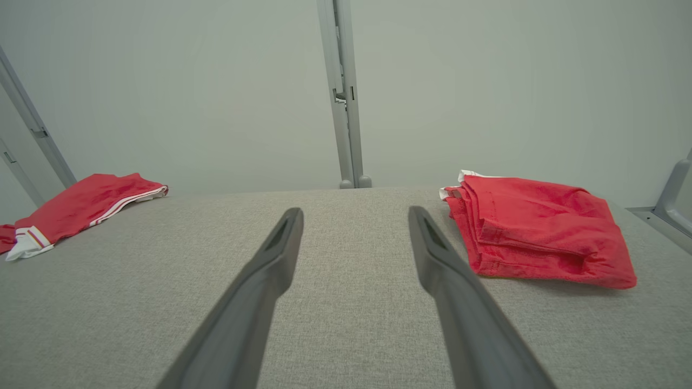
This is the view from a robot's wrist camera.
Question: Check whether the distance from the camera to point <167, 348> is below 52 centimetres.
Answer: Yep.

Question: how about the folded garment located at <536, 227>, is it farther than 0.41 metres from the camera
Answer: Nope.

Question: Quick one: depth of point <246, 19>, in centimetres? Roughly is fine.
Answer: Roughly 63 centimetres.

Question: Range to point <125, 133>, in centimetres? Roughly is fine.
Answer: Roughly 79 centimetres.

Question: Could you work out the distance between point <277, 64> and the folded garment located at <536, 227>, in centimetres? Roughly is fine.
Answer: Roughly 65 centimetres.

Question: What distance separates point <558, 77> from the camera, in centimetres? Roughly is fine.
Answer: Roughly 64 centimetres.

